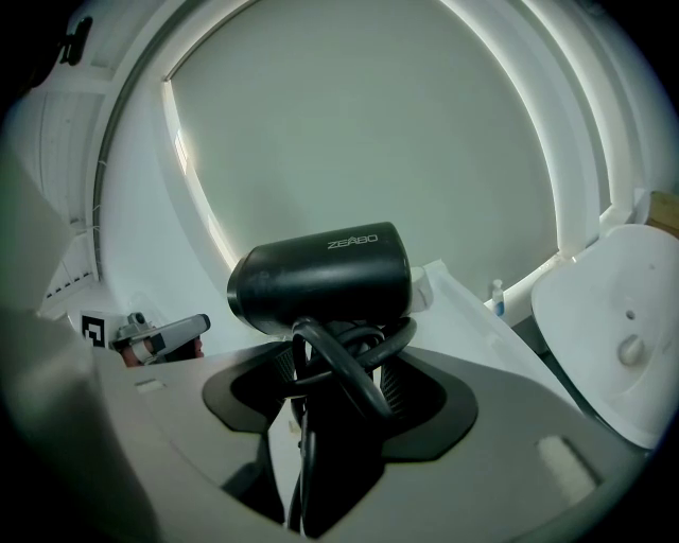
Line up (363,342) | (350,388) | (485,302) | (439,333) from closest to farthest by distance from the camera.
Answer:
1. (350,388)
2. (363,342)
3. (439,333)
4. (485,302)

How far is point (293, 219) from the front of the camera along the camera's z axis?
0.581m

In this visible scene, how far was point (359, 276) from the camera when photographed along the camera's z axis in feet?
0.319

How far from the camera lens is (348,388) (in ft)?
0.214

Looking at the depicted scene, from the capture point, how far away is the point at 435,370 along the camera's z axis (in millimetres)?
65

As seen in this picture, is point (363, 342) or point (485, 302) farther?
point (485, 302)

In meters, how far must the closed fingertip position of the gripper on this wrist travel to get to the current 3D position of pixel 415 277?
0.315

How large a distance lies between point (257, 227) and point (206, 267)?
0.270 meters

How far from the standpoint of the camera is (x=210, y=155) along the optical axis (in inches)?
20.31

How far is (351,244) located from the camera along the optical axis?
0.104 meters

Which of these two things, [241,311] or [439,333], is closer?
[241,311]

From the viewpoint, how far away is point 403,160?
0.466 m

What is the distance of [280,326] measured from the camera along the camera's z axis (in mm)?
109

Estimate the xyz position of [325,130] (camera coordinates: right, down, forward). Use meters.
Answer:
(-0.054, -0.475, 0.458)

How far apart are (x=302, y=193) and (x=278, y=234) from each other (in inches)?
7.47

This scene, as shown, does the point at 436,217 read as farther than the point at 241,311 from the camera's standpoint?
Yes

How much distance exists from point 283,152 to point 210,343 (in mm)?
1030

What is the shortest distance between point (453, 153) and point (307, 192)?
0.550m

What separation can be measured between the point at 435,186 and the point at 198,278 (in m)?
0.992

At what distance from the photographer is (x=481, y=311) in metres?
0.254

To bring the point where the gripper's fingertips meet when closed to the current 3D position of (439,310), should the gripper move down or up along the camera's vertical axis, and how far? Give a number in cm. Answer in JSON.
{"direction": "down", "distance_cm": 5.0}

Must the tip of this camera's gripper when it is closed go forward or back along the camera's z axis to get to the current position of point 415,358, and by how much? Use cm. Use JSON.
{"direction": "back", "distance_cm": 2.9}

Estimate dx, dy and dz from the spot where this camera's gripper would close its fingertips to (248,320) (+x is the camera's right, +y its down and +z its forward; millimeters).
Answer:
(-63, -12, 2)

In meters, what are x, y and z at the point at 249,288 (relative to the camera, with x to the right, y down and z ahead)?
(-0.066, 0.016, 0.106)

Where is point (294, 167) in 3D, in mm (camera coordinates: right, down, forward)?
(-168, -363, 513)

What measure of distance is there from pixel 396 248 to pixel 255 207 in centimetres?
65.6

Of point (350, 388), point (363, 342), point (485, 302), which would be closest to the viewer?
point (350, 388)
